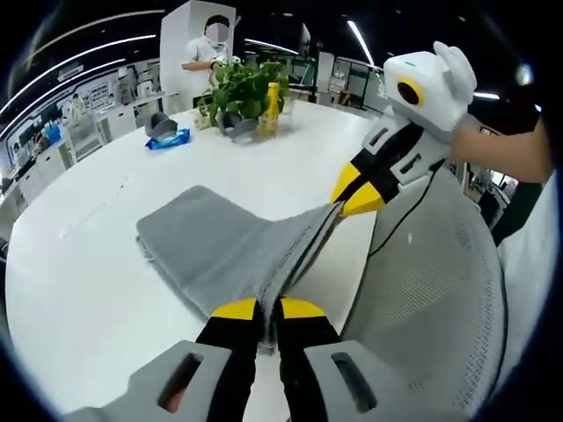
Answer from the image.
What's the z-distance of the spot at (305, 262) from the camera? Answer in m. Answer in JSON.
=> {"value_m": 0.134}
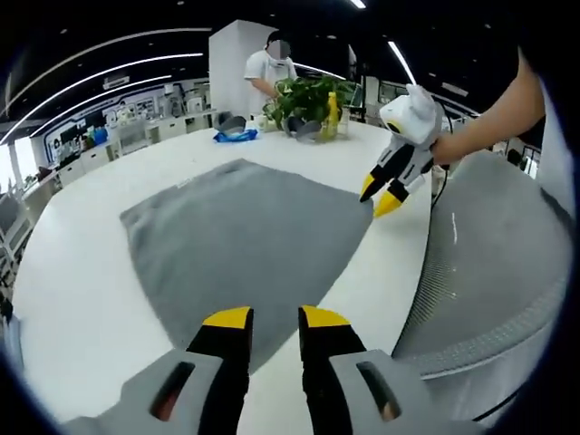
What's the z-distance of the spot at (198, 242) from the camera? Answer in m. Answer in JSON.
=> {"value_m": 0.231}
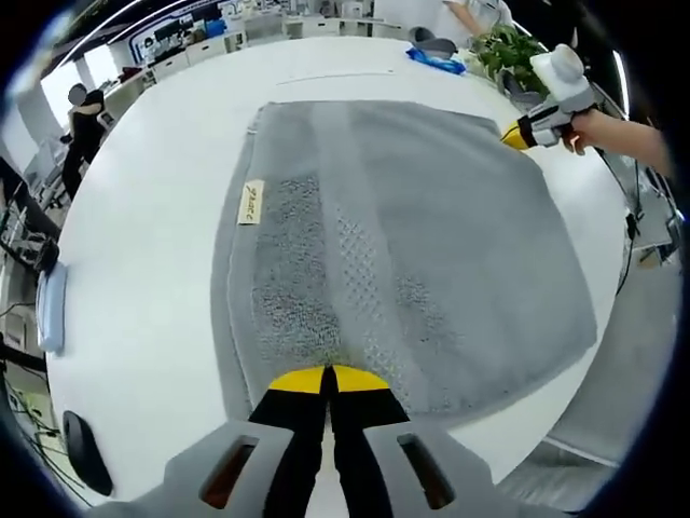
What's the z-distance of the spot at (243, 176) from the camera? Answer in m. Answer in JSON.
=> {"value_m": 0.182}
